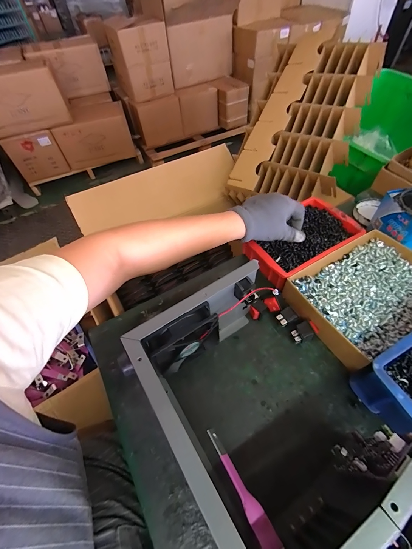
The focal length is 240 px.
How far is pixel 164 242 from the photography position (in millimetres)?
344

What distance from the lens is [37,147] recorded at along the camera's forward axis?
5.702 feet

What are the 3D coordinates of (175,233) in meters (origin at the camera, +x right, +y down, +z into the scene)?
(-0.043, -0.059, 0.349)

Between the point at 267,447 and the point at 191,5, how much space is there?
8.695ft

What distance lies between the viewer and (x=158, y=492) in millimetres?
288

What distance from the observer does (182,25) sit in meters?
1.838

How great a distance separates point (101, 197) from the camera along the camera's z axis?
0.738 metres

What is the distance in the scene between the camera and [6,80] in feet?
4.788

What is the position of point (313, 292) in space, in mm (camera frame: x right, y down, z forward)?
(177, 29, 400)

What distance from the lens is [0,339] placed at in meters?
0.186

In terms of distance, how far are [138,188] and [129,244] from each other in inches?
20.73

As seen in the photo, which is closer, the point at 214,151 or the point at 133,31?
the point at 214,151

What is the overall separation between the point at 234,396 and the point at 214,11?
2644mm

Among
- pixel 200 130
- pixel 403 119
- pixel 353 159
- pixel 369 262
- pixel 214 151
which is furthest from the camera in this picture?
pixel 200 130

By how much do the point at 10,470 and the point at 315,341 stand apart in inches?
14.91

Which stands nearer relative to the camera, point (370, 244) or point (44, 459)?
point (44, 459)

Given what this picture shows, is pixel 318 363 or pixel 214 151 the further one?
pixel 214 151

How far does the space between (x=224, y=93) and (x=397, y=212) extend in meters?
2.024

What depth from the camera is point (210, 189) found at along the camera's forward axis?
33.69 inches

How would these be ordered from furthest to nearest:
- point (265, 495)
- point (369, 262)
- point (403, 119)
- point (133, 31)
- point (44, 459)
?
point (133, 31)
point (403, 119)
point (369, 262)
point (265, 495)
point (44, 459)

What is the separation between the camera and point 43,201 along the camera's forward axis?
197.1 cm

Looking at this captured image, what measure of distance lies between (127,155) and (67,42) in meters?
0.851

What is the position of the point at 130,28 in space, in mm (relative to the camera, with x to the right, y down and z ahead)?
(-508, -1664, 1646)
